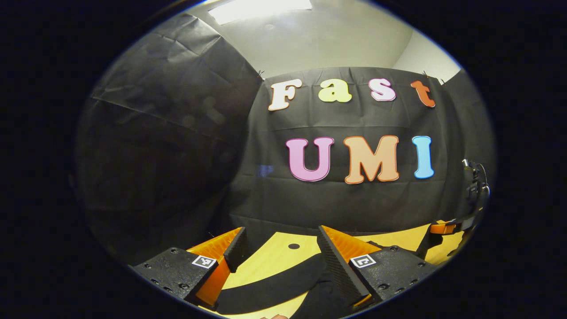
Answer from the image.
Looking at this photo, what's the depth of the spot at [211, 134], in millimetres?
The spot at [211, 134] appears at a camera distance of 653 millimetres.
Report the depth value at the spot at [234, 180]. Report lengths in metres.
The spot at [234, 180] has a depth from the camera of 0.930 metres.
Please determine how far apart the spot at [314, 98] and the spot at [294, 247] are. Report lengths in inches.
Measured in 3D, the distance from the spot at [314, 98] to the spot at [294, 247] is 39.6 inches.
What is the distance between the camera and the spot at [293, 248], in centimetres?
Along the camera's viewing axis, the spot at [293, 248] is 49.0 centimetres out.
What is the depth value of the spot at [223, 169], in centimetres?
The range from the camera to the spot at [223, 169] is 80.4 centimetres.
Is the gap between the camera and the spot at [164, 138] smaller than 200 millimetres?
nope
